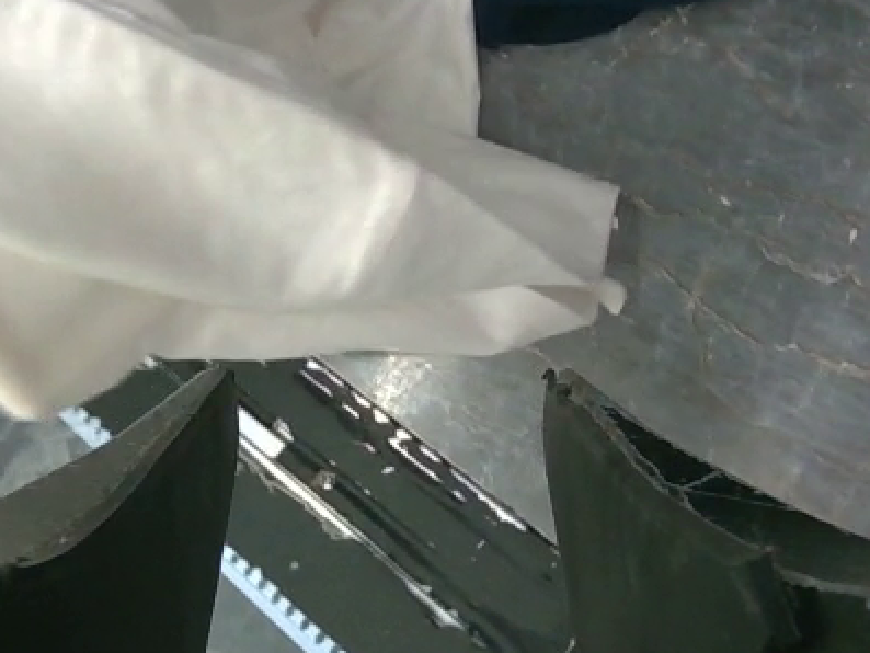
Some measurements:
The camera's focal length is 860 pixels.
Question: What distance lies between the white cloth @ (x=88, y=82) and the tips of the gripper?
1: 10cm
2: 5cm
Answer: 1

